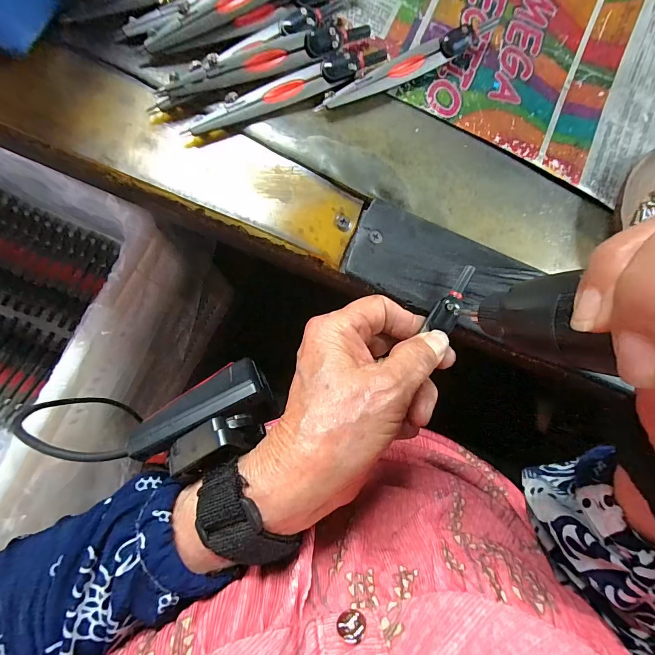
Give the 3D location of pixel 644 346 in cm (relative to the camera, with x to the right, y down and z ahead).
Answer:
(6.9, 0.4, 7.6)

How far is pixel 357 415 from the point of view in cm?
14.5

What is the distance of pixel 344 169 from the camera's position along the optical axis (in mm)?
206

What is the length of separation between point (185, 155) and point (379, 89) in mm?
124

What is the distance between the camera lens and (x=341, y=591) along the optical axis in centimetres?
15.4

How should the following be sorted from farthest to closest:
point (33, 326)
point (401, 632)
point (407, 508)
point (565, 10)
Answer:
1. point (33, 326)
2. point (565, 10)
3. point (407, 508)
4. point (401, 632)

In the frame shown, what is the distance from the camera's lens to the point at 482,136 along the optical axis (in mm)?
225

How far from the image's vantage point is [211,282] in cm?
42.1

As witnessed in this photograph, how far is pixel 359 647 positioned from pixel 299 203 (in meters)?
0.21

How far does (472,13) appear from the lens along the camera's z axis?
0.23 metres

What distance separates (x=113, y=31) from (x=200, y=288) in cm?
24.8

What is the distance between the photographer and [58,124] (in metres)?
0.20

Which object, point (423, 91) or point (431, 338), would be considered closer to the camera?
point (431, 338)

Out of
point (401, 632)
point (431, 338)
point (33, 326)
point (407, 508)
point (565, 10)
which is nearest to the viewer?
point (401, 632)

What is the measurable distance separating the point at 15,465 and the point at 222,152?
0.30 m

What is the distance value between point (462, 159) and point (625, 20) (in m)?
0.16

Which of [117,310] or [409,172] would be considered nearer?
[409,172]

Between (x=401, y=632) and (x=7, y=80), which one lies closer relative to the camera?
(x=401, y=632)

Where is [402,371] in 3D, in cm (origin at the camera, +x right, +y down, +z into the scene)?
(3.5, 2.1, 16.1)

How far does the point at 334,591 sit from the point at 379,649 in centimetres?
2.9

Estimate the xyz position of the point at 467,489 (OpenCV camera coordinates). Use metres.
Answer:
(0.094, 0.110, 0.233)

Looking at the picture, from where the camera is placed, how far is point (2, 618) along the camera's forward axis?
14.5 centimetres

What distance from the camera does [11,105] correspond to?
0.632 feet
